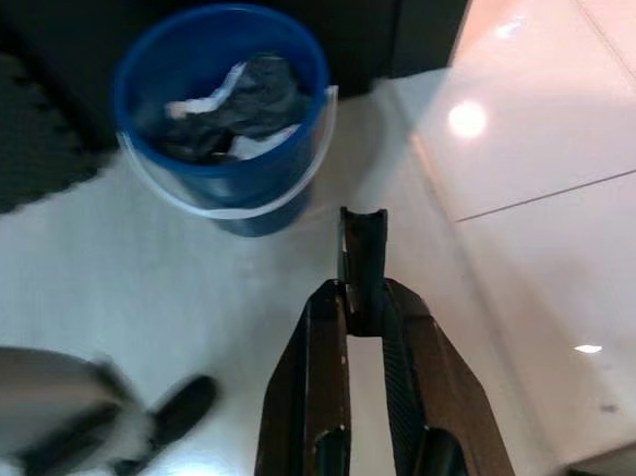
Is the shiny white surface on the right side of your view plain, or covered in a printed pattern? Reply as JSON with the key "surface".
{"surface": "plain"}

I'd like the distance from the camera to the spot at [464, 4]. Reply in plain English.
The camera sees the spot at [464, 4] at a depth of 80.5 cm.

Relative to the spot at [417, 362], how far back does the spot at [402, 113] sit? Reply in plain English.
The depth offset of the spot at [402, 113] relative to the spot at [417, 362] is 82.3 cm.

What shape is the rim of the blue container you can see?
Round

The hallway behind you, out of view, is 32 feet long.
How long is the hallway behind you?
The hallway behind you is 32 feet long.

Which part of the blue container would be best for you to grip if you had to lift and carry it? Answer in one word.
Handle

